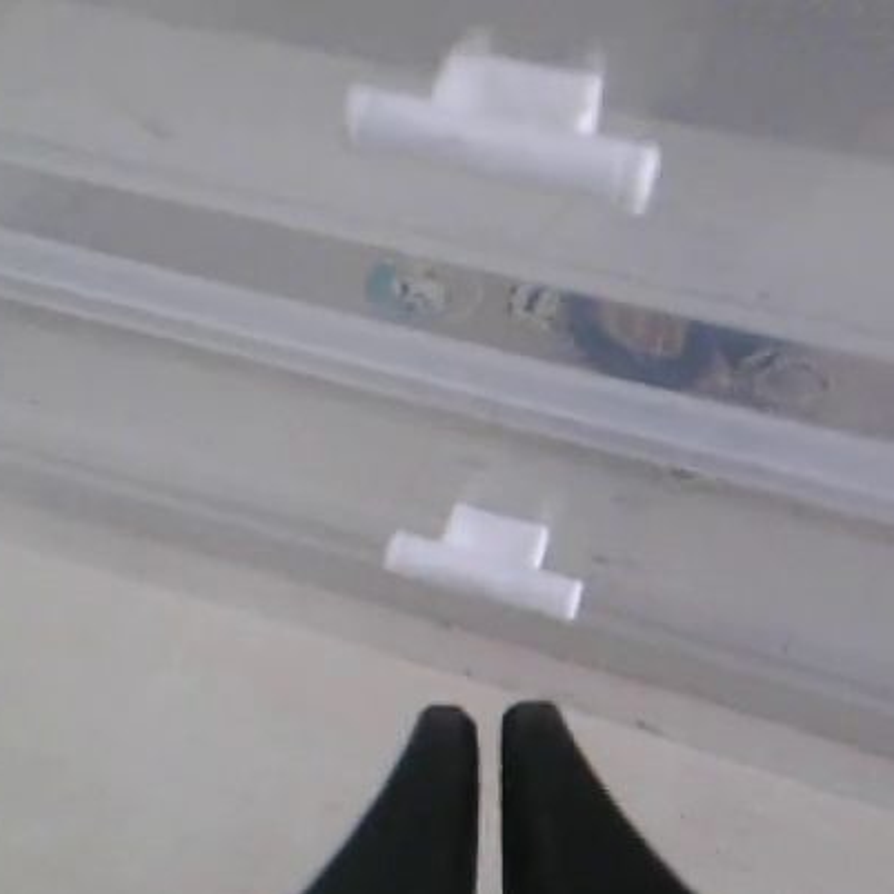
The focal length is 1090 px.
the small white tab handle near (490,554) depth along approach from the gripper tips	1.8 inches.
